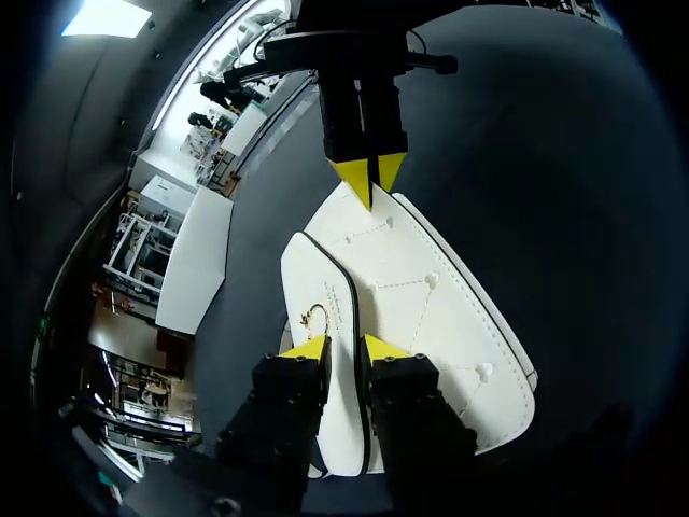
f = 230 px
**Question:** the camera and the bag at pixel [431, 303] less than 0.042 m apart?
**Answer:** no

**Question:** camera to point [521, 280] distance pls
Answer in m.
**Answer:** 0.114 m

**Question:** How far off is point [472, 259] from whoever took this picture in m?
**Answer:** 0.145 m

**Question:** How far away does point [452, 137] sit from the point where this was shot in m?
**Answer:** 0.191 m

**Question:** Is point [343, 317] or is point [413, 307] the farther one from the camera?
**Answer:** point [343, 317]

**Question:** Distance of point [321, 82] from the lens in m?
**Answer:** 0.106 m

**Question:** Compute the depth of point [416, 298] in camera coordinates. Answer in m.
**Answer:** 0.112 m

